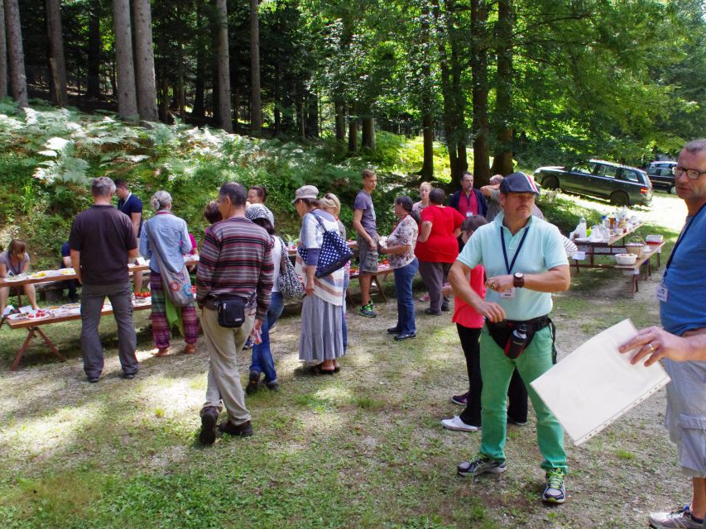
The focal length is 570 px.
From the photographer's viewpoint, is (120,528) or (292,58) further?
(292,58)

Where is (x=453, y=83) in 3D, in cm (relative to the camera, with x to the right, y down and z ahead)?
(240, -434, 1364)

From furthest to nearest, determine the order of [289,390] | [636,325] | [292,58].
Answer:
[292,58], [636,325], [289,390]

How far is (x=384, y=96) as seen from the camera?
13.9 meters

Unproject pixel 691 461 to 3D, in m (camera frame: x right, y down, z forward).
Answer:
(1.74, 1.02, 2.91)

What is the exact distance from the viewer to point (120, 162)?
11584 mm

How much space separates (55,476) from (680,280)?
407 cm

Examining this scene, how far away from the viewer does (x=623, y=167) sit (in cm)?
2147

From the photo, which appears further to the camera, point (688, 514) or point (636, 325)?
point (636, 325)

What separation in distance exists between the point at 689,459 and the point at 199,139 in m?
12.3

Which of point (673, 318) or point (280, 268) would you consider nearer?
point (673, 318)

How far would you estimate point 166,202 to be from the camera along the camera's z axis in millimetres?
6191

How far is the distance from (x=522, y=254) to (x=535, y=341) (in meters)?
0.53

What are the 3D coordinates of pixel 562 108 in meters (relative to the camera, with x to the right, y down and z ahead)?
(5.21, -3.88, 14.11)

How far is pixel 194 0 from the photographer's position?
19.5 m

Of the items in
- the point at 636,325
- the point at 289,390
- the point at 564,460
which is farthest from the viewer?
the point at 636,325

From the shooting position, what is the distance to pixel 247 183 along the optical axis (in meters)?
12.2

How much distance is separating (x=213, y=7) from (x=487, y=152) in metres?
10.2

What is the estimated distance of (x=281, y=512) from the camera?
3491 millimetres

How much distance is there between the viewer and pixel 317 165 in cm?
1388

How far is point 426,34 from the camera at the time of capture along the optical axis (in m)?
13.1

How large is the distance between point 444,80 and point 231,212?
10676 millimetres

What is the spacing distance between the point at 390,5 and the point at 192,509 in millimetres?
12597
